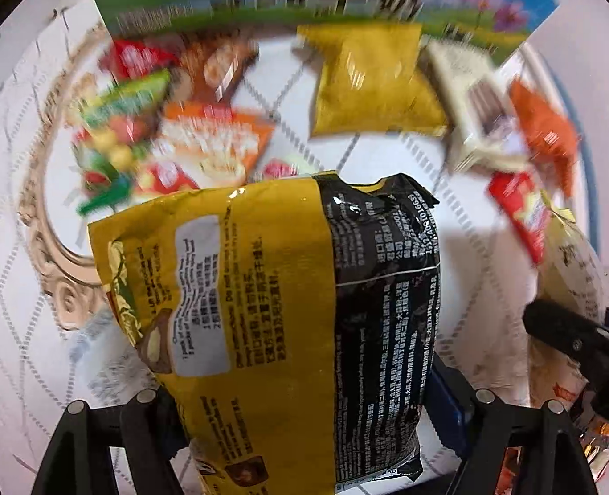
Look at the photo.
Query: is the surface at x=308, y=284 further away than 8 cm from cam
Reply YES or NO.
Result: NO
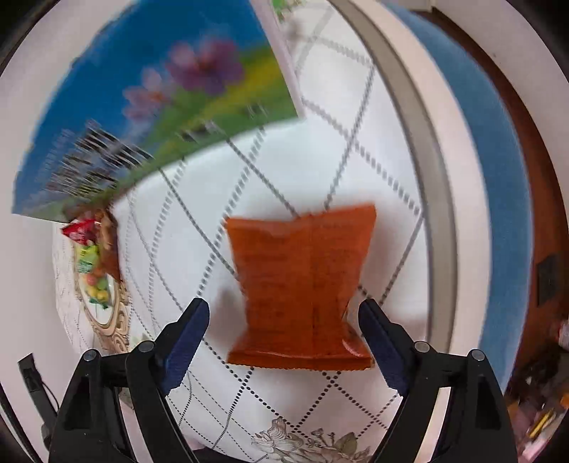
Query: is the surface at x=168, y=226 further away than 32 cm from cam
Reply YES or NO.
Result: NO
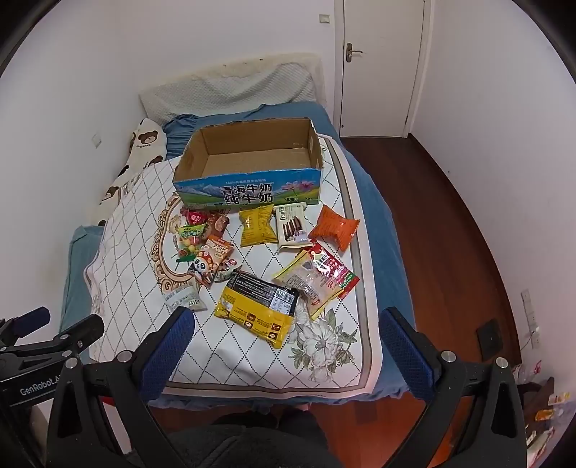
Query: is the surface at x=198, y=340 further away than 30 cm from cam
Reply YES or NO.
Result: YES
